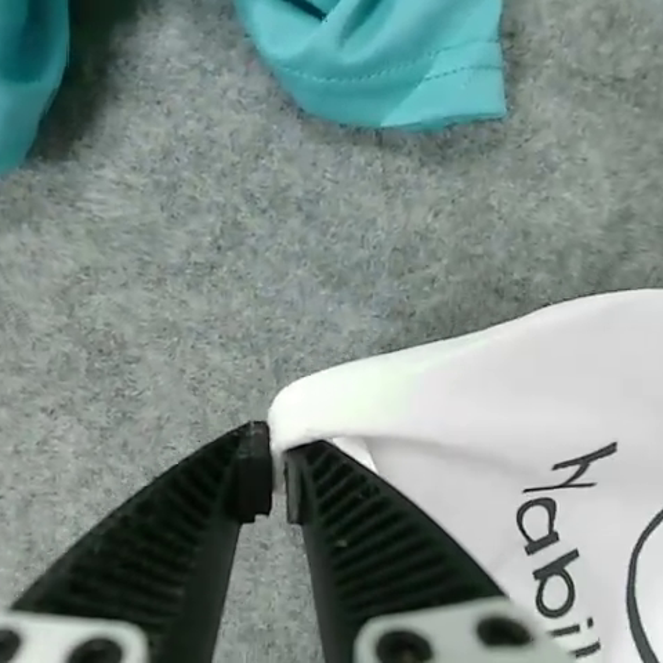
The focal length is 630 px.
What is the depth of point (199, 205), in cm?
18.3
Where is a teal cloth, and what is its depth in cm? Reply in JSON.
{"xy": [361, 62], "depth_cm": 15.0}
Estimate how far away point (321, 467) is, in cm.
11.7
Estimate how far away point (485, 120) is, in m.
0.170
